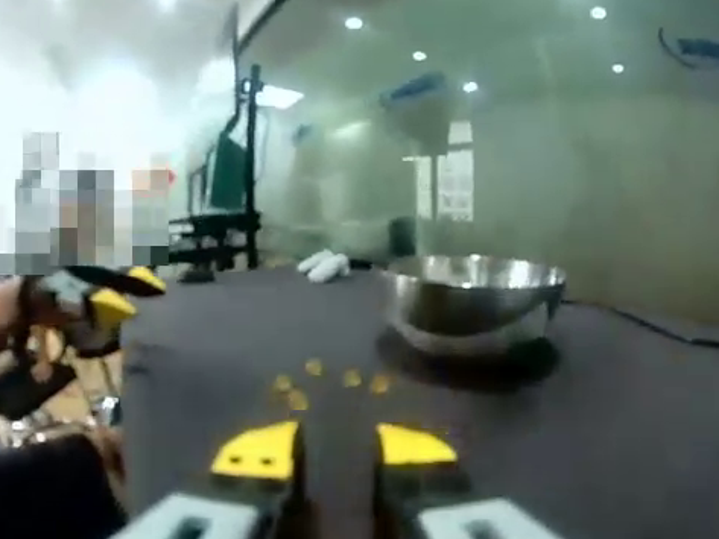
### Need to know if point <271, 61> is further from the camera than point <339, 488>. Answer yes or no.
yes

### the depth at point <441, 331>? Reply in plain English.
Depth: 24.9 centimeters.

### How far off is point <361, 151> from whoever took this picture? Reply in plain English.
104.0 centimeters or so.

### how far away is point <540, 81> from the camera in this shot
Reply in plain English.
The camera is 52.7 centimeters from point <540, 81>.

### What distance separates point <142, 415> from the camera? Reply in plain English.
Roughly 18.3 centimeters from the viewpoint.

